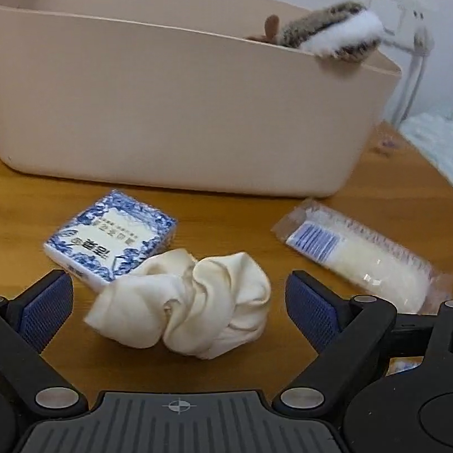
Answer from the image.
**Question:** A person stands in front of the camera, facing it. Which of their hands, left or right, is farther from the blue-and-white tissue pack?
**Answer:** Left.

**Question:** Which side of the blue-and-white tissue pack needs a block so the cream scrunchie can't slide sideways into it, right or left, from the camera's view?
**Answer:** Right.

